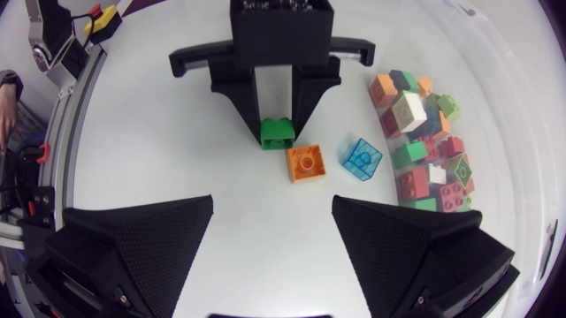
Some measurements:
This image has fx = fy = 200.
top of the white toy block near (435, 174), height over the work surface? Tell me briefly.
It reaches 8.3 centimetres.

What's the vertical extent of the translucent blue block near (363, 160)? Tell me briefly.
I'd say 2.3 centimetres.

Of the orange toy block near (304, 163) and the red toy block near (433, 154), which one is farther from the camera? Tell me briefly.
Looks like the orange toy block.

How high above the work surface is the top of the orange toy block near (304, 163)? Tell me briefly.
It reaches 2.4 centimetres.

